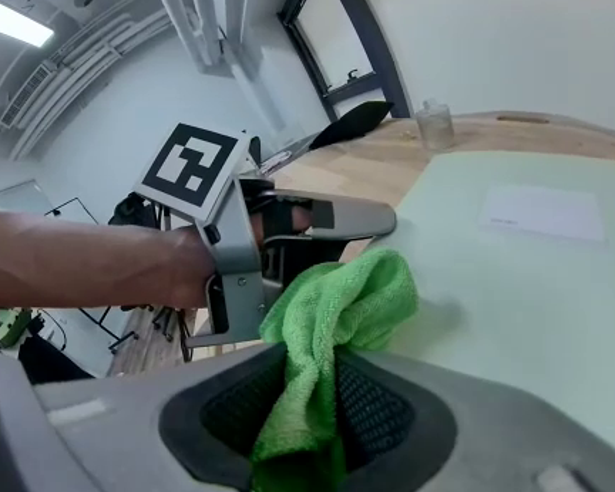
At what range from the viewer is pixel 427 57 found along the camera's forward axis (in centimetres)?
70.1

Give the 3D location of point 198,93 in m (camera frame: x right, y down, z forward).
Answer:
(-1.283, -1.772, 2.028)

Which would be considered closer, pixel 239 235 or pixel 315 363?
pixel 315 363

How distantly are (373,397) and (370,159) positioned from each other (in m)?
0.494

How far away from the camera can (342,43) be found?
3.544 ft

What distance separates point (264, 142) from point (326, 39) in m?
1.343

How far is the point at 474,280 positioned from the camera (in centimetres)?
10.6

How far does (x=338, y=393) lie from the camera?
0.091 meters

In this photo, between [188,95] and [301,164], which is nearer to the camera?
[301,164]

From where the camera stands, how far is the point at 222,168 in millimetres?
123

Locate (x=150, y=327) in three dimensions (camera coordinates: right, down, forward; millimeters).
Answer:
(-1809, 952, 2093)

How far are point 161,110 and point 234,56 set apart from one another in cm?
105.1

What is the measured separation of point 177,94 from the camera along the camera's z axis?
6.445ft

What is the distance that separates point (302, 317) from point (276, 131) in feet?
8.330

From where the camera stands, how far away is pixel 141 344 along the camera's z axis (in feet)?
6.298

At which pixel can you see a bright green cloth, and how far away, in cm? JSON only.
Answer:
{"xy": [340, 305], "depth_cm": 10.1}

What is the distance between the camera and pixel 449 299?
0.108 m

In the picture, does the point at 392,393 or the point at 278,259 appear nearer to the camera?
the point at 392,393
